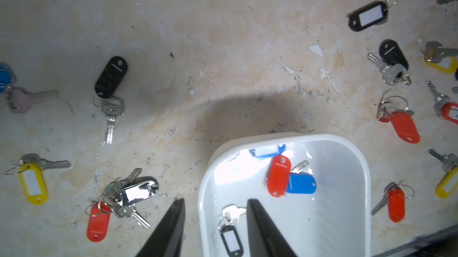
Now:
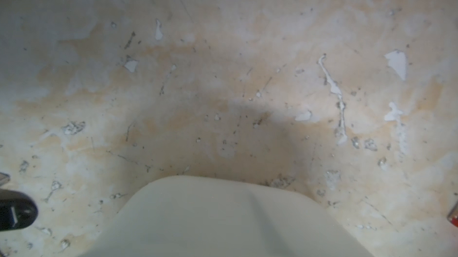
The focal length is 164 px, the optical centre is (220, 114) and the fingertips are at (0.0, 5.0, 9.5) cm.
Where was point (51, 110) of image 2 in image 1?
[158, 126]
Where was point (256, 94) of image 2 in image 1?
[254, 86]
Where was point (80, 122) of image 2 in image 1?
[173, 128]
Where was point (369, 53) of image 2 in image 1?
[300, 50]
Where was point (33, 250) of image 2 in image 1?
[159, 210]
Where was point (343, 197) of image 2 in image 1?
[316, 125]
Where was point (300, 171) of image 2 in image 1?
[288, 118]
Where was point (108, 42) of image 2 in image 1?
[179, 84]
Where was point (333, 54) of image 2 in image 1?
[284, 56]
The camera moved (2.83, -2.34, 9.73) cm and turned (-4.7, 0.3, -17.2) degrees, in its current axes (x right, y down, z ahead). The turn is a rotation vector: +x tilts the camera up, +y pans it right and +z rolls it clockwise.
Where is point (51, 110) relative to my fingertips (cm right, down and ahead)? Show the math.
Match in image 1: (158, 126)
Lens distortion: small
Without the rotation = (158, 126) rotated by (4.7, -0.3, 17.2) degrees = (158, 94)
Parallax in x = 158 - 51 = 107 px
Pixels from centre = 158 - 220 = -62 px
Depth = (focal length × move right - pixels from centre × move ahead) / parallax = (164 × 2.83 - (-62) × 9.73) / 107 = (464.12 - (-603.26)) / 107 = 1067.38 / 107 = 10.0 cm
Right of the camera = (x - centre x) × depth / focal length = (51 - 220) × 10.0 / 164 = -10.3 cm
Down from the camera = (y - centre y) × depth / focal length = (110 - 114) × 10.0 / 164 = -0.2 cm
Offset = (right, down, depth) - fingertips = (-10.3, -0.2, 10.0) - (0.0, 5.0, 9.5) = (-10.3, -5.2, 0.5) cm
Between the fingers? no
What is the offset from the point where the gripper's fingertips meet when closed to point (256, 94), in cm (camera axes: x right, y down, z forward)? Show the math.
Match in image 1: (254, 86)
Lens distortion: small, but non-square pixels can throw off triangulation
Depth ≈ 10.1 cm
Right of the camera = (x - centre x) × depth / focal length = (256 - 220) × 10.1 / 164 = 2.2 cm
Down from the camera = (y - centre y) × depth / focal length = (94 - 114) × 10.1 / 164 = -1.2 cm
Offset = (right, down, depth) - fingertips = (2.2, -1.2, 10.1) - (0.0, 5.0, 9.5) = (2.2, -6.2, 0.6) cm
Between the fingers? no
